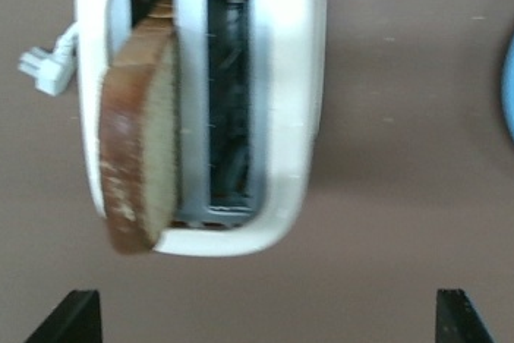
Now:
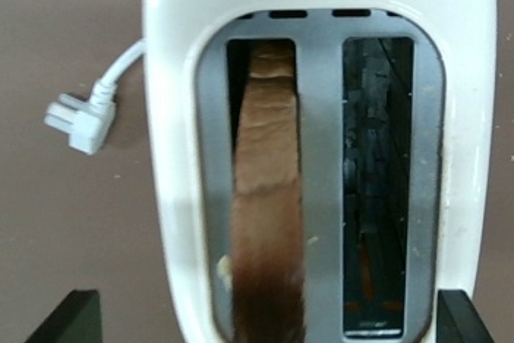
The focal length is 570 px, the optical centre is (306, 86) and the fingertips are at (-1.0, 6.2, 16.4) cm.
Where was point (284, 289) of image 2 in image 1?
[128, 114]
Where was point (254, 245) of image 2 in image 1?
[113, 89]
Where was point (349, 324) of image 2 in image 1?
[215, 203]
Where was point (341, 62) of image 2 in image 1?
[205, 5]
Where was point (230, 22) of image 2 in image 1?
out of view
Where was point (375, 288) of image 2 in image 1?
[242, 185]
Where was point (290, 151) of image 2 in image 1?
[151, 49]
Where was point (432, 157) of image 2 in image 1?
[265, 74]
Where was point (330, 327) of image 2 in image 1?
[197, 199]
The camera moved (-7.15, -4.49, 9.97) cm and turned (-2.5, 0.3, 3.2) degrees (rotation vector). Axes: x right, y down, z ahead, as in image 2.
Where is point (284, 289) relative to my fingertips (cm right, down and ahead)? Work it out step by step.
Match in image 1: (128, 114)
Lens distortion: small
With the camera's turn undone = (128, 114) rotated by (2.5, -0.3, -3.2) degrees = (126, 99)
Disparity in y = 99 - 289 = -190 px
Pixels from centre = 99 - 86 = 13 px
Depth = (focal length · move down - pixels from centre · move ahead) / disparity = (570 · (-4.49) - 13 · 9.97) / (-190) = (-2559.3 - 129.61) / (-190) = -2688.91 / (-190) = 14.2 cm
Right of the camera = (x - centre x) · depth / focal length = (284 - 306) · 14.2 / 570 = -0.5 cm
Down from the camera = (y - centre y) · depth / focal length = (289 - 86) · 14.2 / 570 = 5.1 cm
From the fingertips = (right, down, depth) - fingertips = (-0.5, 5.1, 14.2) - (-1.0, 6.2, 16.4) = (0.5, -1.1, -2.2) cm
If I closed now, would that point be between the fingertips? maybe
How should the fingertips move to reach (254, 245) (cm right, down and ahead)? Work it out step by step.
Match in image 1: (113, 89)
Lens distortion: small
With the camera's turn undone = (113, 89) rotated by (2.5, -0.3, -3.2) degrees = (109, 75)
Disparity in y = 75 - 245 = -170 px
Pixels from centre = 75 - 86 = -11 px
Depth = (focal length · move down - pixels from centre · move ahead) / disparity = (570 · (-4.49) - (-11) · 9.97) / (-170) = (-2559.3 - (-109.67)) / (-170) = -2449.63 / (-170) = 14.4 cm
Right of the camera = (x - centre x) · depth / focal length = (254 - 306) · 14.4 / 570 = -1.3 cm
Down from the camera = (y - centre y) · depth / focal length = (245 - 86) · 14.4 / 570 = 4.0 cm
From the fingertips = (right, down, depth) - fingertips = (-1.3, 4.0, 14.4) - (-1.0, 6.2, 16.4) = (-0.3, -2.2, -2.0) cm
If I closed now, would that point be between the fingertips? no
